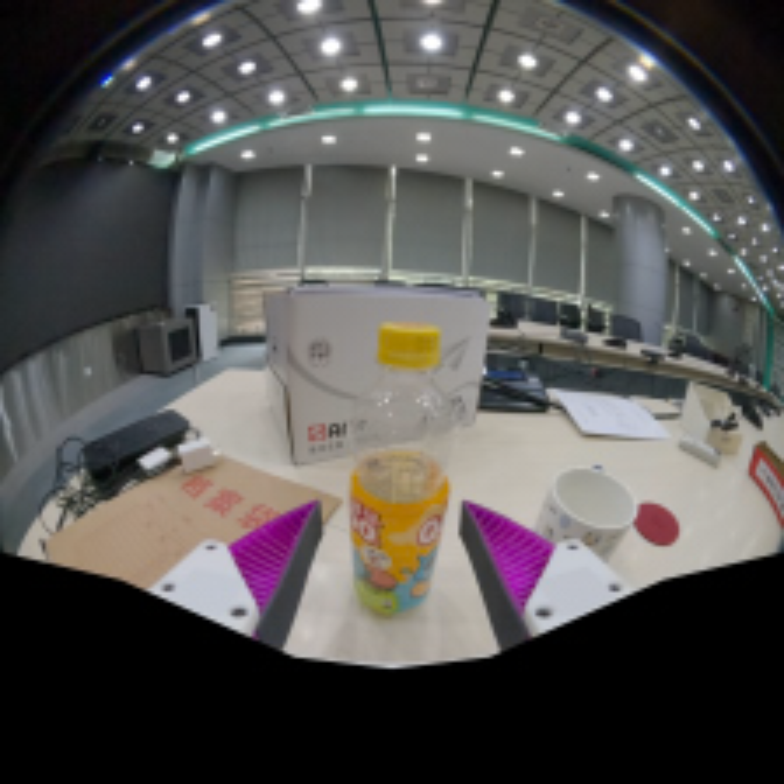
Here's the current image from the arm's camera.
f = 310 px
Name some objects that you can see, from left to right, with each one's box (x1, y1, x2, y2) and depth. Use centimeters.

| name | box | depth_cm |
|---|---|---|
| white power adapter | [136, 448, 172, 472] | 30.3 |
| white power adapter | [178, 438, 220, 472] | 33.1 |
| white cardboard box | [262, 287, 490, 466] | 34.1 |
| orange juice bottle | [350, 322, 455, 616] | 14.4 |
| black office chair | [497, 290, 528, 322] | 485.4 |
| black office chair | [528, 298, 560, 326] | 501.3 |
| white mug | [536, 466, 637, 556] | 25.4 |
| white paper sheet | [550, 388, 668, 441] | 55.9 |
| black office chair | [560, 301, 581, 329] | 518.1 |
| black office chair | [584, 304, 606, 332] | 529.1 |
| black office chair | [609, 315, 644, 343] | 285.7 |

